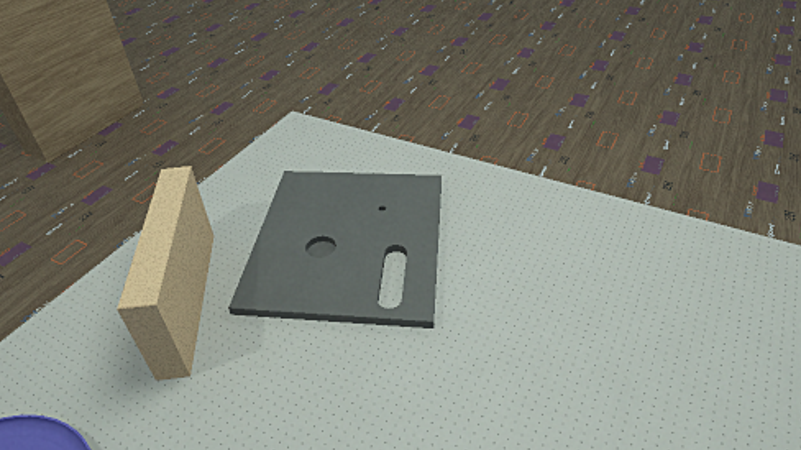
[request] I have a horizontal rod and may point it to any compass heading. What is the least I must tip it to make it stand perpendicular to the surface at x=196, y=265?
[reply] around 0 degrees
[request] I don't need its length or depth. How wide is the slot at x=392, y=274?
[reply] around 0.9 in
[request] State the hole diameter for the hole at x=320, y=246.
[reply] around 1.3 in
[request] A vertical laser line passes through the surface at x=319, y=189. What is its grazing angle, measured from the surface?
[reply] around 90 degrees
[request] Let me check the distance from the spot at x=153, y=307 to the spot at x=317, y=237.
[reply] around 8.3 in
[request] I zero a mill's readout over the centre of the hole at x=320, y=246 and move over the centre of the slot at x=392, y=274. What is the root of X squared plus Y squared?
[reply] around 3.4 in
